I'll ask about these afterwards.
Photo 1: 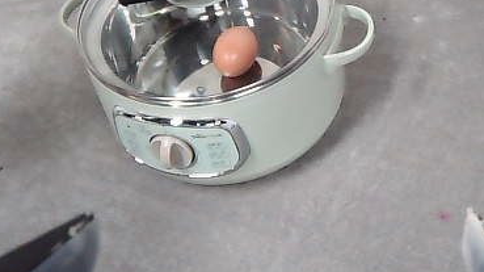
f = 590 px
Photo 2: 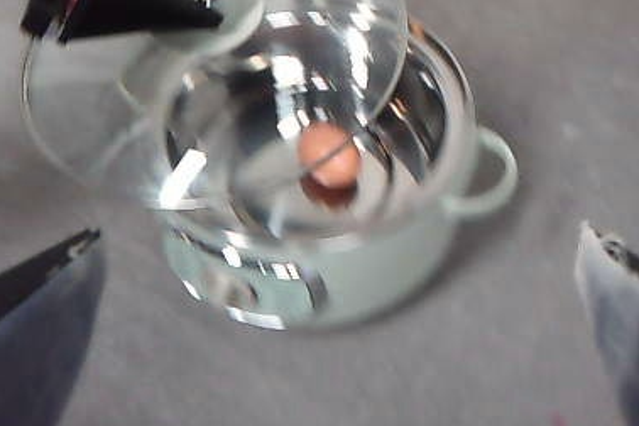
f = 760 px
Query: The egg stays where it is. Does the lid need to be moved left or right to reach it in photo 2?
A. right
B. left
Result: A
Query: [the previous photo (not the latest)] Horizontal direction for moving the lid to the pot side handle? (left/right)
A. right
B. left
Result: B
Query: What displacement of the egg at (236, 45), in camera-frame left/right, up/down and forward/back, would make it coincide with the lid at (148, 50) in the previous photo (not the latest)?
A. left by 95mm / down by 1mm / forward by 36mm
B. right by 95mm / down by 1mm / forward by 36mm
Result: A
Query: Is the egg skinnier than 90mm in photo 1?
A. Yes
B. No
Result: A
